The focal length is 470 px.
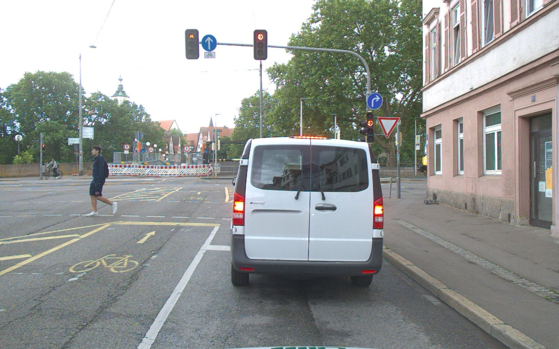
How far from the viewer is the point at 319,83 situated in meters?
41.6

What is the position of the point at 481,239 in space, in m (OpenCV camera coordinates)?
(4.22, 1.28, 9.85)

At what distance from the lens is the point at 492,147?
45.6ft

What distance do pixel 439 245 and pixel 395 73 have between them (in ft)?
119

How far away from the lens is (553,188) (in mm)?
10223

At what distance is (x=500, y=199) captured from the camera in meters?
12.5

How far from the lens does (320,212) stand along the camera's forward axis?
544 centimetres

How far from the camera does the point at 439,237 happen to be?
10303mm

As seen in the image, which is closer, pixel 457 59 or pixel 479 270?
pixel 479 270

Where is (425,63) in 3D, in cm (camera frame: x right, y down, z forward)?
(603, -436, 1943)

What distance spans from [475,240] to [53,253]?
8023 millimetres

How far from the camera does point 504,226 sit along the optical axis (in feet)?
37.0

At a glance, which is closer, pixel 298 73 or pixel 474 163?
pixel 474 163

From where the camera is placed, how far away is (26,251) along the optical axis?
826cm

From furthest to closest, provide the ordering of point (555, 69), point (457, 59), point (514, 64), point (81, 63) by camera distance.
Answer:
point (81, 63)
point (457, 59)
point (514, 64)
point (555, 69)

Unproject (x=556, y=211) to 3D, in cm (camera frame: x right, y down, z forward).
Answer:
(577, 74, 983)

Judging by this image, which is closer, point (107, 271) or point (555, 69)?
point (107, 271)

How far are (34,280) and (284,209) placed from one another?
3.55 metres

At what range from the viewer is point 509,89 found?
1196 centimetres

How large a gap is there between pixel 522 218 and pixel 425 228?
2.30m

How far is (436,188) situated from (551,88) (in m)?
8.43

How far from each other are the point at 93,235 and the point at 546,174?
33.7ft

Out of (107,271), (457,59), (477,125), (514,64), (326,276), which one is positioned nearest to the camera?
(326,276)
